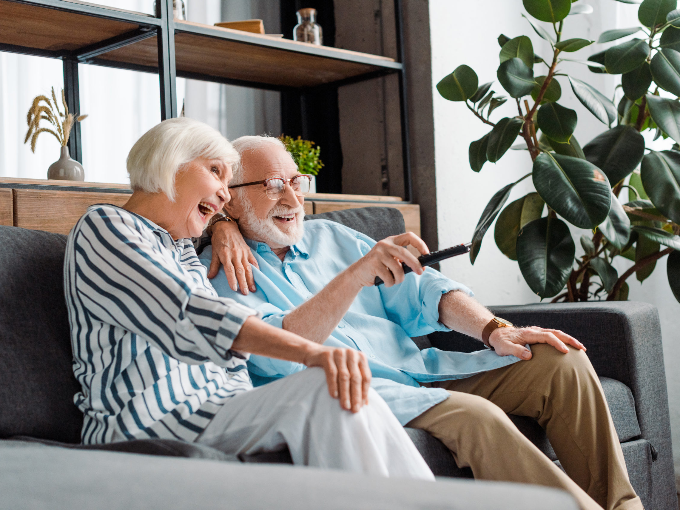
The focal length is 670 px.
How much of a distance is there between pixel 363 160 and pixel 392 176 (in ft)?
0.58

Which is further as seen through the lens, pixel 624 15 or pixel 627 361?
pixel 624 15

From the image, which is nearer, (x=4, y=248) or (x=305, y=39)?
(x=4, y=248)

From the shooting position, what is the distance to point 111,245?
1157mm

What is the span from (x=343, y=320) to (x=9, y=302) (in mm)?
757

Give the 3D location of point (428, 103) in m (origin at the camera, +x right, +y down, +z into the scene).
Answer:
(0.34, -0.59, 2.59)

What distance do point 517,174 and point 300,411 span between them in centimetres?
217

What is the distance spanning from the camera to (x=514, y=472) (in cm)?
118

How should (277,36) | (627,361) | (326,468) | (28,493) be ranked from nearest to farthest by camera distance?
(28,493) < (326,468) < (627,361) < (277,36)

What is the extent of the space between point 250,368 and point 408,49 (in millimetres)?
1646

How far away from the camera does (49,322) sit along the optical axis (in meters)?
1.29

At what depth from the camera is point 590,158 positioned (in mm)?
2146

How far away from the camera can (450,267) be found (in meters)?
2.66

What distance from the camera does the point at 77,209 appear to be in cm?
176

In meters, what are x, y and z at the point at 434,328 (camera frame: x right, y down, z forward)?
(0.25, 0.19, 1.75)

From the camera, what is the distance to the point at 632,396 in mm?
1638

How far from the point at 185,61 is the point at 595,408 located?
6.06 feet

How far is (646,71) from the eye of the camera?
2065 mm

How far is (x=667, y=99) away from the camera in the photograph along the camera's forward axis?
2155 millimetres

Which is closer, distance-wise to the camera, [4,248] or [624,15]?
[4,248]

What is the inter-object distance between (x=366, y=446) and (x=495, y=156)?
136cm

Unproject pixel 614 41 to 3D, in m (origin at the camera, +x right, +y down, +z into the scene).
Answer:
(1.18, -0.92, 2.85)

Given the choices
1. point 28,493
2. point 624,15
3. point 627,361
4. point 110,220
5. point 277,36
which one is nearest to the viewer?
point 28,493
